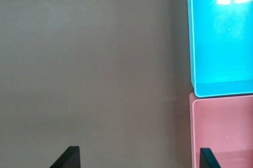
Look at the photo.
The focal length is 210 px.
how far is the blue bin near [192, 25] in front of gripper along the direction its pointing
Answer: 0.333 m
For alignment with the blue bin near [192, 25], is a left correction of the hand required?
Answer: no
